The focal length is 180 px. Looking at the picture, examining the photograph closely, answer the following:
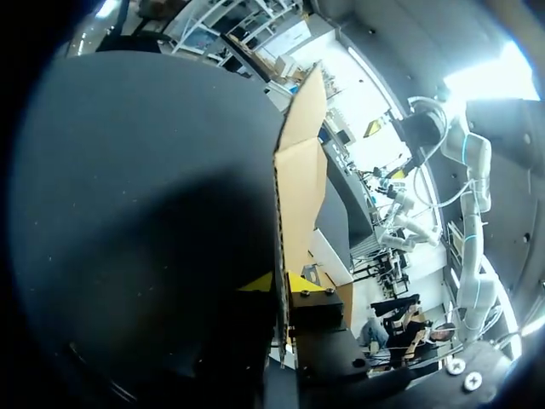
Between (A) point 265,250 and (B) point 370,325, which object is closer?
(A) point 265,250

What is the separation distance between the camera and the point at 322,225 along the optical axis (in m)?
0.42

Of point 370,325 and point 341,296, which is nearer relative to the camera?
point 341,296

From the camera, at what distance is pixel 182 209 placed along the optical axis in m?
0.16

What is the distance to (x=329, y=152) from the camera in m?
1.13

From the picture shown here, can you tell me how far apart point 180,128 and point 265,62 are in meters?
1.33

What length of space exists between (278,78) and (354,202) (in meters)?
1.07

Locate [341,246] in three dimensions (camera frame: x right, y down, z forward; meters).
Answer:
(0.165, 0.098, 0.462)

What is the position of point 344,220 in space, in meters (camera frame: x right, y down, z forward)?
(0.230, 0.034, 0.616)

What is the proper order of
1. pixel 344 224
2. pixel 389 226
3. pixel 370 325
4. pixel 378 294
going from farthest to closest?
pixel 378 294 > pixel 389 226 > pixel 370 325 > pixel 344 224

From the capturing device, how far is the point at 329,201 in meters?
0.56

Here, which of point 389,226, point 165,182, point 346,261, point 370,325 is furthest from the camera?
point 389,226

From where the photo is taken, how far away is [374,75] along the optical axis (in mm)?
2940

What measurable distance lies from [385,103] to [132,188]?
195.74 inches

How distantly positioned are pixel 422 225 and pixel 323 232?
1.31 metres

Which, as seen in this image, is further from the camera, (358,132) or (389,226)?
(358,132)

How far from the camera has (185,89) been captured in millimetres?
232

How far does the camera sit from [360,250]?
6.251 feet

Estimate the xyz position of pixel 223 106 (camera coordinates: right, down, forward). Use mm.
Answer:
(-116, -214, 308)

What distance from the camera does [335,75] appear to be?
342.7cm

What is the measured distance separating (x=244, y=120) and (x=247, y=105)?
97mm

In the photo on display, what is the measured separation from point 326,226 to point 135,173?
413 millimetres

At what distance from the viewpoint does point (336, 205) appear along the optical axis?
0.62 metres
